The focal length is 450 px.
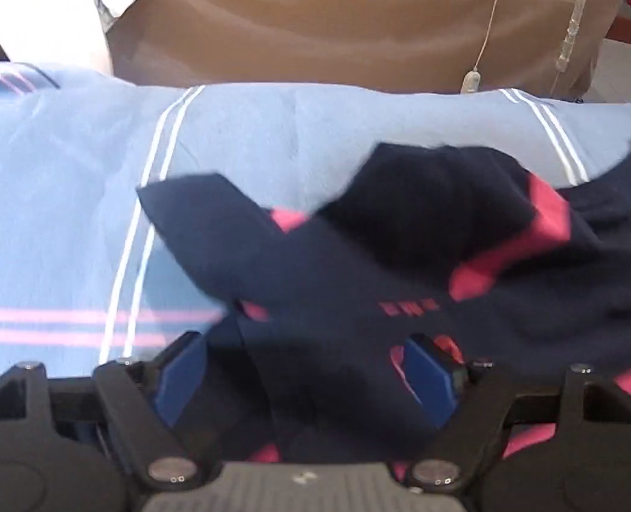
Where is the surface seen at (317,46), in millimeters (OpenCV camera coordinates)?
(7, -464, 924)

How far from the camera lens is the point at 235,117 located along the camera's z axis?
0.30 metres

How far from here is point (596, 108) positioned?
335mm

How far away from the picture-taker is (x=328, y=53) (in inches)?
37.14

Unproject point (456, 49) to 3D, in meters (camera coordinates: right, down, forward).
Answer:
(0.334, -0.481, 0.943)

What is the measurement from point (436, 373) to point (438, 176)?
0.12 meters

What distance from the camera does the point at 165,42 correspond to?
0.88 metres

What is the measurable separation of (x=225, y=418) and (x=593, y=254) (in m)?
0.20

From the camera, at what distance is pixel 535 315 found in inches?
7.82

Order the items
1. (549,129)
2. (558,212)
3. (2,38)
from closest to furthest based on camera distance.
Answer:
(558,212) < (549,129) < (2,38)

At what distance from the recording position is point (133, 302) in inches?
8.35

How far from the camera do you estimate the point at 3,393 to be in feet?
0.25

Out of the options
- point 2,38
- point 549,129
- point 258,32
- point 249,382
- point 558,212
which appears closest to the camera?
point 249,382

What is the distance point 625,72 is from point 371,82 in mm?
1611

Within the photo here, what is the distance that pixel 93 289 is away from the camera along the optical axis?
21.4 centimetres

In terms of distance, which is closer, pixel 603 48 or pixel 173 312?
pixel 173 312

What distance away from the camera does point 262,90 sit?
0.32m

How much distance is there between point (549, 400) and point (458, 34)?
3.357 ft

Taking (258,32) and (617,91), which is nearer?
(258,32)

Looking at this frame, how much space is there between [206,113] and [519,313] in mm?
239

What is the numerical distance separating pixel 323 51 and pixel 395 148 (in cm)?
82.9

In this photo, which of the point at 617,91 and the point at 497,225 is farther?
the point at 617,91

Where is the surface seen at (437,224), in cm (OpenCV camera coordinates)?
(5.9, -1.5, 21.4)
